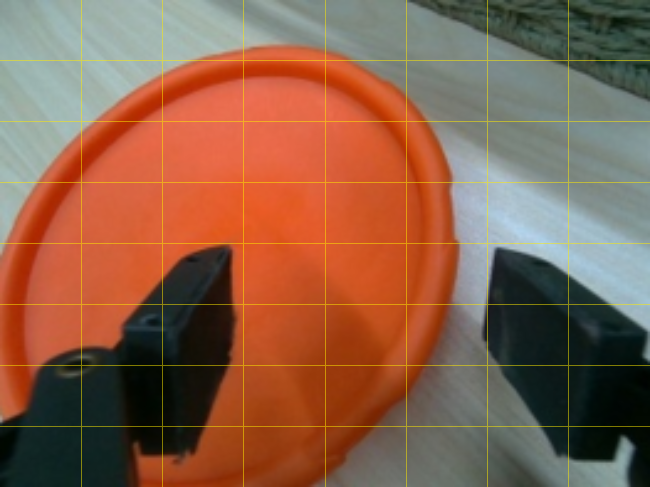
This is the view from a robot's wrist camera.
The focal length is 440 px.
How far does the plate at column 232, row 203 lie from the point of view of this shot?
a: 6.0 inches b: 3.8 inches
a: 6.0 inches
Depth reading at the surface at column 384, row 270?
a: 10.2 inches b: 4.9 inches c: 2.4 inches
b: 4.9 inches
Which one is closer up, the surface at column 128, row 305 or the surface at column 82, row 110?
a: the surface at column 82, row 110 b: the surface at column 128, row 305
b: the surface at column 128, row 305
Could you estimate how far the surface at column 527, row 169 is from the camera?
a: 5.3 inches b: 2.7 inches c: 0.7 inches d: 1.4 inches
a: 5.3 inches
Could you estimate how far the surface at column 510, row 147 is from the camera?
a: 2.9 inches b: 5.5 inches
b: 5.5 inches
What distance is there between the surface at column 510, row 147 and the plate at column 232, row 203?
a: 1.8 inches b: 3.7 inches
b: 3.7 inches
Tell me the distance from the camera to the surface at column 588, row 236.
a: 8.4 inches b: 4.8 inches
b: 4.8 inches
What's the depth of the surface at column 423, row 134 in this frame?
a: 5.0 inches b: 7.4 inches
a: 5.0 inches
